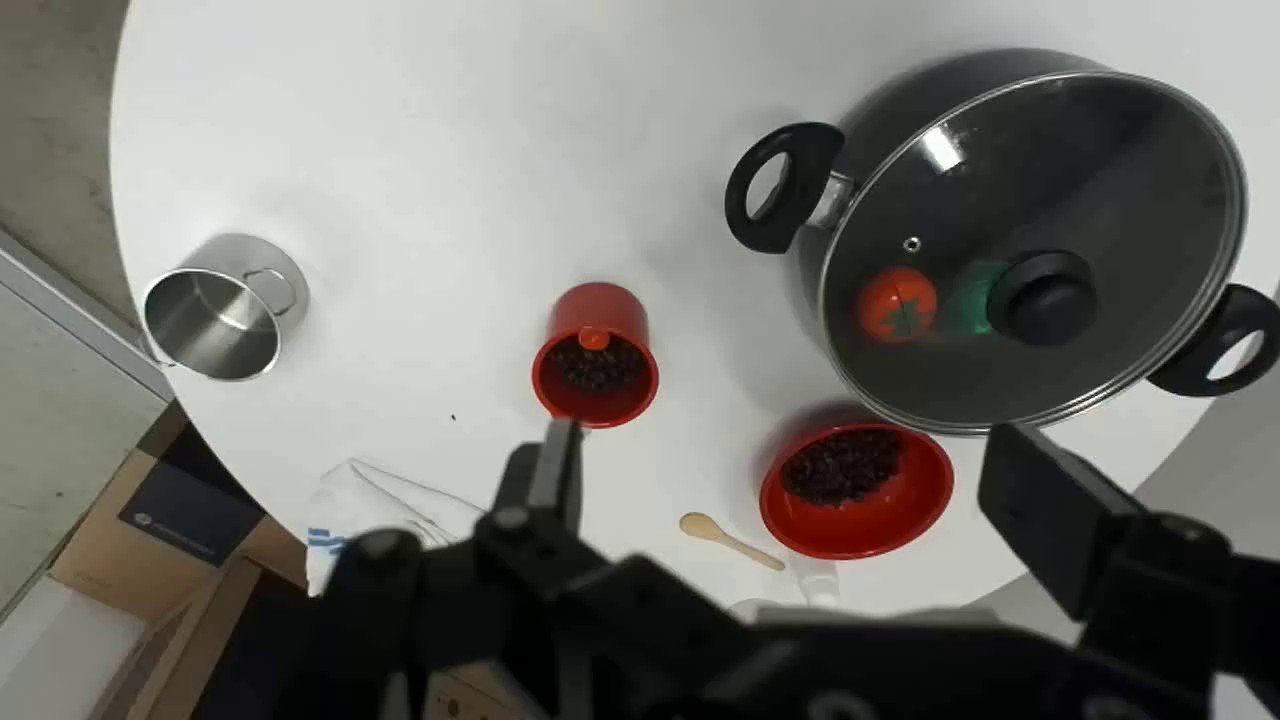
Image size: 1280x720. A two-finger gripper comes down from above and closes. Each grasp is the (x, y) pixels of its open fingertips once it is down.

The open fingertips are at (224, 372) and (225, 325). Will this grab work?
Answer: Yes

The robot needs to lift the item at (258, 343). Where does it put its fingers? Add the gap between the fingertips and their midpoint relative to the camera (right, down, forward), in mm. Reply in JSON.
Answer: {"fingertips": [[247, 314], [262, 379]], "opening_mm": 62, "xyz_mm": [-301, -10, 576]}

